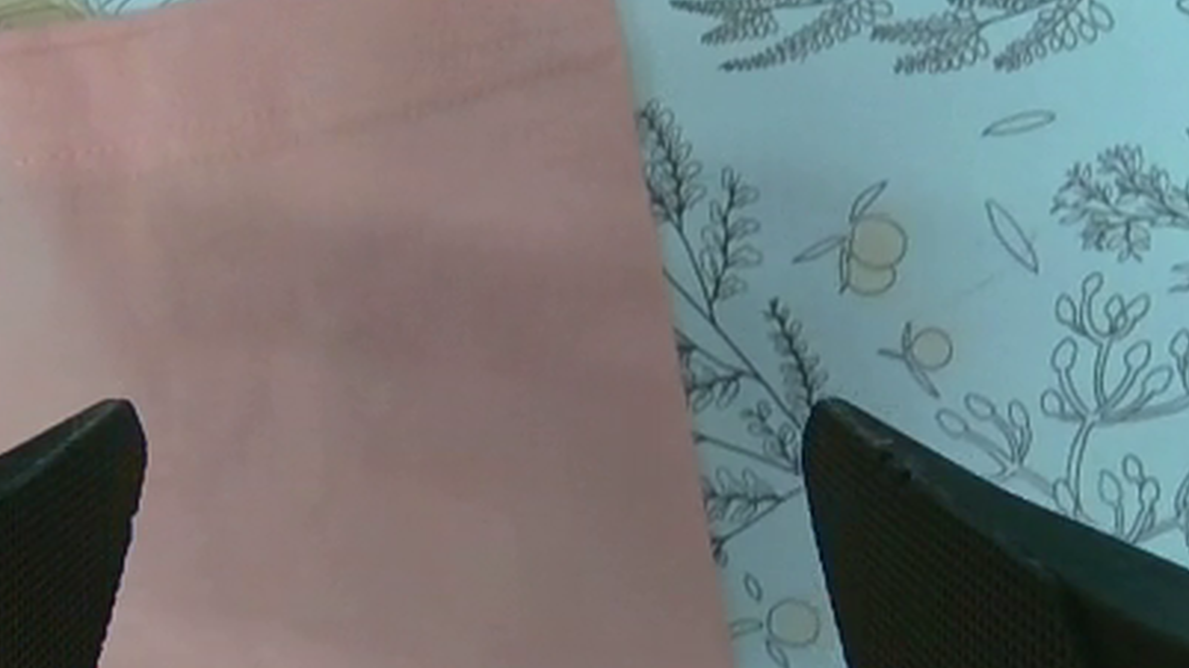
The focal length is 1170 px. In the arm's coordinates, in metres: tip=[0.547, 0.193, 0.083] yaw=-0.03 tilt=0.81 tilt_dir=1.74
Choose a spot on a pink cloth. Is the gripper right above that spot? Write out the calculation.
Pink cloth: pixel (323, 217)
Going straight down, the gripper lands at: (545, 353)
Offset right in the image ≈ -0.041 m
Offset up in the image ≈ 0.024 m
Image right, in the arm's axes = (cos(yaw), sin(yaw)) = (cos(-0.03), sin(-0.03)) = (1.000, -0.030)
Image up, in the arm's axes = (-sin(yaw), cos(yaw)) = (0.030, 1.000)
Move = offset right × image right + offset up × image up = -0.041 × (1.000, -0.030) + 0.024 × (0.030, 1.000) = (-0.040, 0.025) m
Goal = tip + move = (0.547, 0.193) + (-0.040, 0.025) = (0.507, 0.218) m
Distance to move = √((-0.040)² + 0.025²) = 0.047 m
Lined up (within 0.02 m)? 0.047 ≥ 0.02, so no
